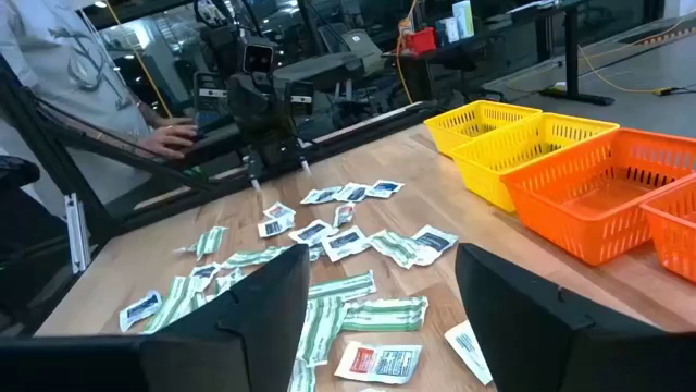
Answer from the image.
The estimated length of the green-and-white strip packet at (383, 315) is 7.2 cm.
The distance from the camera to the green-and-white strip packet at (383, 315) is 31.5 cm.
